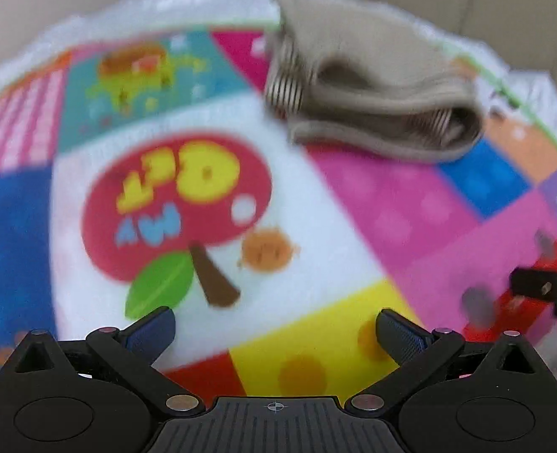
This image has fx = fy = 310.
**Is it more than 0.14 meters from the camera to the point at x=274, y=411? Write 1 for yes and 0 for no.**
0

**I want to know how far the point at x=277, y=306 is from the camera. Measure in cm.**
15.5 centimeters.

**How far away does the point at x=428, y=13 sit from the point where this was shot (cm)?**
44.2 centimeters.

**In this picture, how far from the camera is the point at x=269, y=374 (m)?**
0.136 meters.

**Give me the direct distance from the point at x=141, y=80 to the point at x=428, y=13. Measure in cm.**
52.0 centimeters.

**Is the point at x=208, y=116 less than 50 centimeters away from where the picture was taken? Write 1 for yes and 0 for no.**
1

